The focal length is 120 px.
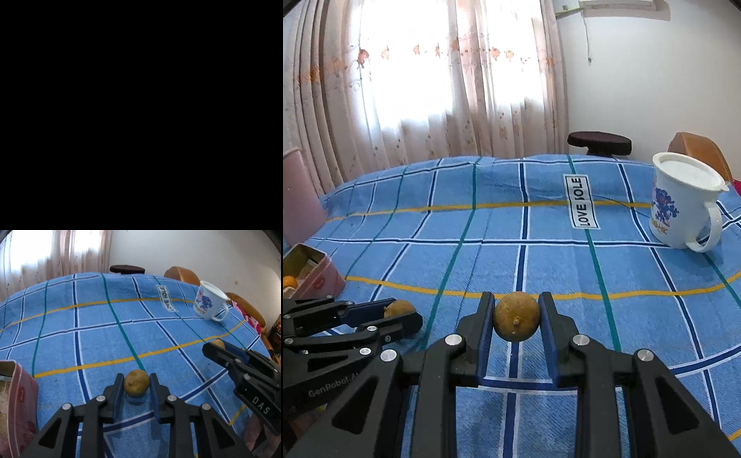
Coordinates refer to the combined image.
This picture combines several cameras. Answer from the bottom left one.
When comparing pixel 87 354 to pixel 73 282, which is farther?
pixel 73 282

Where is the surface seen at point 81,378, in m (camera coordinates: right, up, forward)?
(-0.070, -0.040, 0.118)

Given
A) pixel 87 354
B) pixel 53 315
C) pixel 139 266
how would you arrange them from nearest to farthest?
1. pixel 87 354
2. pixel 53 315
3. pixel 139 266

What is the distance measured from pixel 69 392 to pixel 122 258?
246.2 cm

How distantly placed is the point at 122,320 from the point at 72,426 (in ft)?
0.610

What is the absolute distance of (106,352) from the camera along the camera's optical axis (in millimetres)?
152

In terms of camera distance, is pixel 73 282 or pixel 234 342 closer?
pixel 73 282

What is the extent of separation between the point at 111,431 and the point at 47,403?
8.1cm

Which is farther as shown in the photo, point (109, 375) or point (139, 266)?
point (139, 266)

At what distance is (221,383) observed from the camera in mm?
144

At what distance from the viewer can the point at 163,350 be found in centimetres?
17.5

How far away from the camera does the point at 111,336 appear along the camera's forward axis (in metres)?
0.176

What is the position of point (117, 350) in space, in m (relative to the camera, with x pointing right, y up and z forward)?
(-0.032, -0.010, 0.159)

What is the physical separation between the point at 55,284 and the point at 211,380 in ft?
1.245

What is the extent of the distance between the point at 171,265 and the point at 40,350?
7.971 feet

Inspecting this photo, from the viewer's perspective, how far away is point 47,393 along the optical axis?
93 millimetres

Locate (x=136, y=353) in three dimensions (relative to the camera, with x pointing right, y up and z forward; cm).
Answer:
(-0.6, -1.3, 16.2)

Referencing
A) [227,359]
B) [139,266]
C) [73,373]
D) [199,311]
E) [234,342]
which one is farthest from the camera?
[139,266]

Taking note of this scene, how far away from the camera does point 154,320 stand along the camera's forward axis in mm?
228

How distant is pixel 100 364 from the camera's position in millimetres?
137

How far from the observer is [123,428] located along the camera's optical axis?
0.299 ft

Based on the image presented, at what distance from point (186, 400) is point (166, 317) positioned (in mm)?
177

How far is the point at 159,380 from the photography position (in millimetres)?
138
